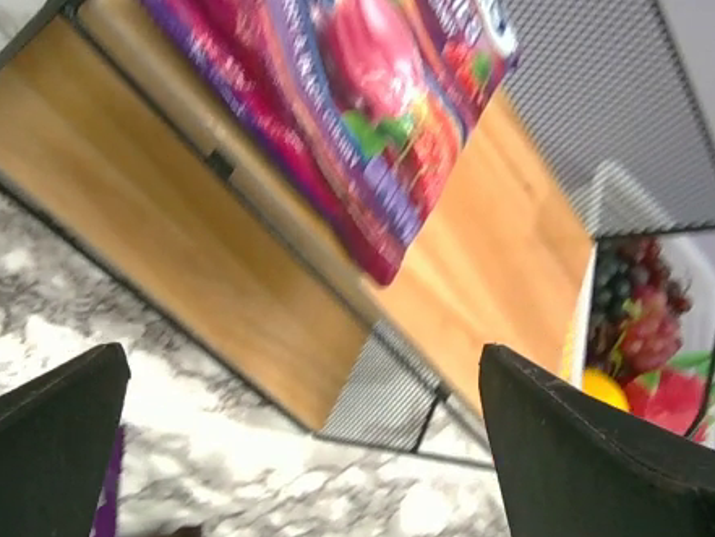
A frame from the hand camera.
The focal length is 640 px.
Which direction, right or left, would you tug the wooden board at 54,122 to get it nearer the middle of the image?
Right
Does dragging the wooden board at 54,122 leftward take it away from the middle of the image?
Yes
